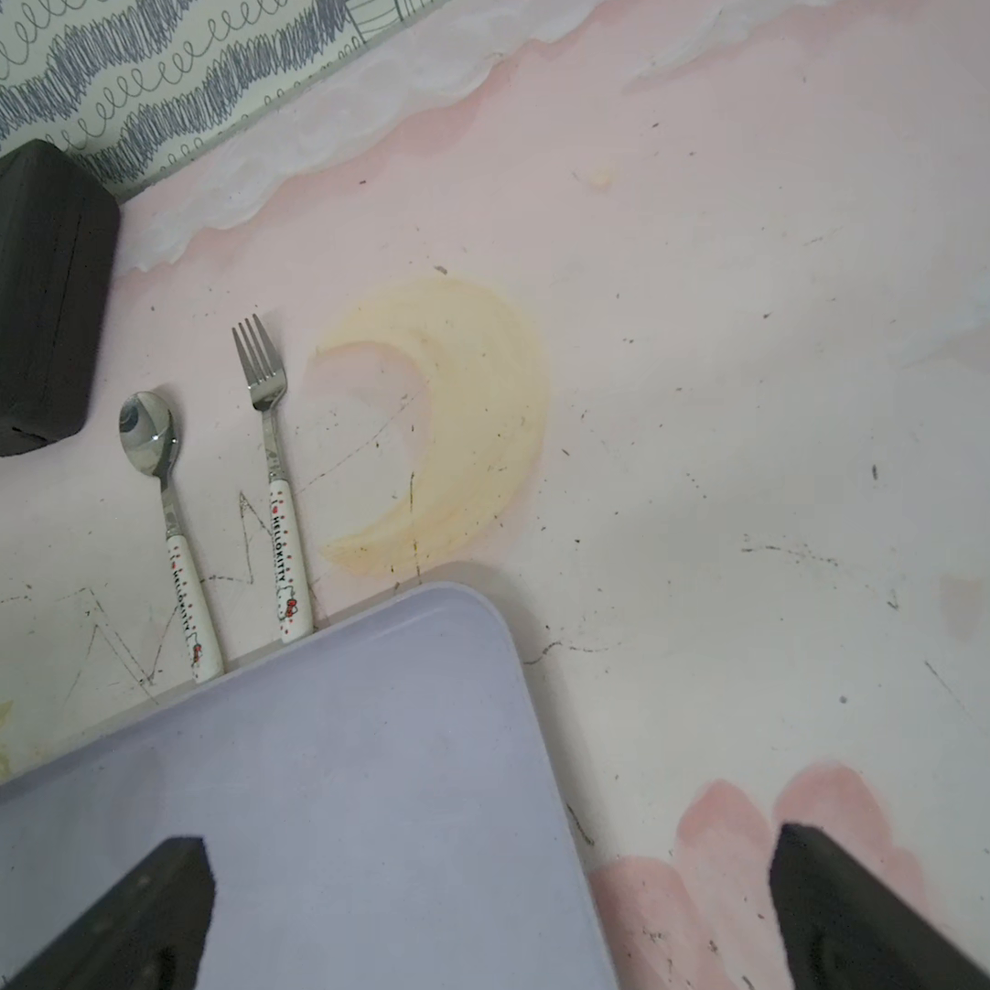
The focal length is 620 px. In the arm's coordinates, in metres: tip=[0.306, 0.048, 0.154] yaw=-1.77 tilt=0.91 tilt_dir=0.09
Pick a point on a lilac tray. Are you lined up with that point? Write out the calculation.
Lilac tray: at (403, 947)
Where the gripper would land if lowered vertically: (626, 824)
Error right in the image ~ -0.087 m
Error up in the image ~ -0.041 m
Image right, in the arm's axes = (cos(yaw), sin(yaw)) = (cos(-1.77), sin(-1.77)) = (-0.198, -0.980)
Image up, in the arm's axes = (-sin(yaw), cos(yaw)) = (0.980, -0.198)
Move = error right * image right + error up * image up = -0.087 * (-0.198, -0.980) + (-0.041) * (0.980, -0.198) = (-0.023, 0.093) m
Target = tip + move = (0.306, 0.048) + (-0.023, 0.093) = (0.283, 0.141) m
Distance to move = sqrt((-0.023)**2 + 0.093**2) = 0.096 m
Lined up (within 0.02 m)? 0.096 >= 0.02, so no
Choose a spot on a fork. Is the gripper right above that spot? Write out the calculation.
Fork: at (263, 371)
Where the gripper would land if lowered vertically: (626, 824)
Error right in the image ~ -0.189 m
Error up in the image ~ 0.218 m
Image right, in the arm's axes = (cos(yaw), sin(yaw)) = (cos(-1.77), sin(-1.77)) = (-0.198, -0.980)
Image up, in the arm's axes = (-sin(yaw), cos(yaw)) = (0.980, -0.198)
Move = error right * image right + error up * image up = -0.189 * (-0.198, -0.980) + 0.218 * (0.980, -0.198) = (0.251, 0.142) m
Target = tip + move = (0.306, 0.048) + (0.251, 0.142) = (0.557, 0.190) m
Distance to move = sqrt(0.251**2 + 0.142**2) = 0.288 m
Lined up (within 0.02 m)? 0.288 >= 0.02, so no
